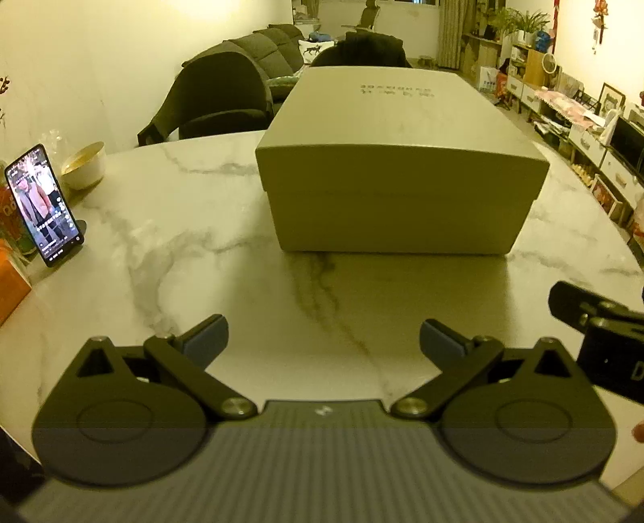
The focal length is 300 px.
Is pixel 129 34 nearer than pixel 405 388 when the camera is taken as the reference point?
No

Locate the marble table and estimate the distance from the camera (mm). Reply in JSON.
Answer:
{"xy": [201, 274], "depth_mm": 296}

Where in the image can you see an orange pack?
[10, 290]

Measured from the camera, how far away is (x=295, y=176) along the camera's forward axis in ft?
0.783

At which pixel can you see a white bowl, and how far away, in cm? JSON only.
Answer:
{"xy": [85, 165], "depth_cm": 40.3}

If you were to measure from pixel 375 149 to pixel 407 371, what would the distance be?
0.174 metres

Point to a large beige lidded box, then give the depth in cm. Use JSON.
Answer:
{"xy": [399, 161], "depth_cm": 22.1}

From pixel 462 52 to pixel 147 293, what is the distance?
5.324 meters

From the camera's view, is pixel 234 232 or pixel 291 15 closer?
pixel 234 232

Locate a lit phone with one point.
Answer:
[42,205]

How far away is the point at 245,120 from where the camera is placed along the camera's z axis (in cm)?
113.3

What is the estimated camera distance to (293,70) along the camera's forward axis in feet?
7.178

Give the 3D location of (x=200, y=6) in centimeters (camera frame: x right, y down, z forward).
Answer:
(-67.9, -133.1, 112.8)

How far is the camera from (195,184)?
420 mm

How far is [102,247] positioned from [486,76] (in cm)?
419.8

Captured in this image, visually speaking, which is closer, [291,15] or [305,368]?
[305,368]

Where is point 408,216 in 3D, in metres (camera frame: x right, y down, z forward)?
(0.075, -0.029, 0.260)

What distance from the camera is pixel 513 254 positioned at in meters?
0.289

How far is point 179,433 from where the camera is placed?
4.8 centimetres

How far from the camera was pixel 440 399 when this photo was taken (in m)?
0.062

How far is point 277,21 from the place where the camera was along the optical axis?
2581 mm

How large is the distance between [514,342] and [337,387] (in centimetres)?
16.1
